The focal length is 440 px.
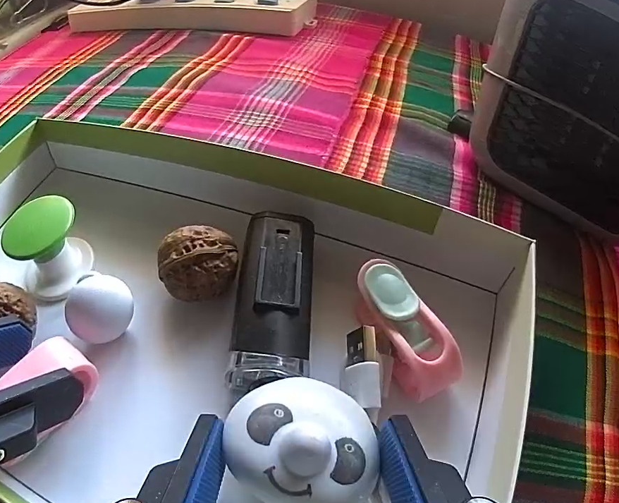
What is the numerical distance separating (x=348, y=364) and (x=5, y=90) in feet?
1.21

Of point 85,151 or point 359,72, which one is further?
point 359,72

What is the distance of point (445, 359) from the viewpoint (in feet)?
0.42

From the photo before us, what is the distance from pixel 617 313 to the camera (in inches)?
6.91

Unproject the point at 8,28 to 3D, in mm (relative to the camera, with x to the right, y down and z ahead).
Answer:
(-379, -310, 410)

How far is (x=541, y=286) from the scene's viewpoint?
0.18 meters

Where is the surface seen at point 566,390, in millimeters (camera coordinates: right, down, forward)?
(106, 53, 149)

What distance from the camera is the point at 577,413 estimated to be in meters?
0.14

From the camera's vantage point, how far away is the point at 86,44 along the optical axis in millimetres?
351

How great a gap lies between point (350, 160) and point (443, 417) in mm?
140

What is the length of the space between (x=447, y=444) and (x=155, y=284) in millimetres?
125

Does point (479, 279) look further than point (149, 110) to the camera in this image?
No

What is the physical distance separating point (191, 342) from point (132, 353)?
0.075 feet

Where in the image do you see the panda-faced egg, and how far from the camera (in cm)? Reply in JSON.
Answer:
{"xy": [302, 448], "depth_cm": 9.8}

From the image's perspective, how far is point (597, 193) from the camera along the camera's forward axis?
18.2 centimetres

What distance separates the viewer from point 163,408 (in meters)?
0.13

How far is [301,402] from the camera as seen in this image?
0.365ft

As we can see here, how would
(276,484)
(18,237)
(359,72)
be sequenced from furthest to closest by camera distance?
(359,72)
(18,237)
(276,484)
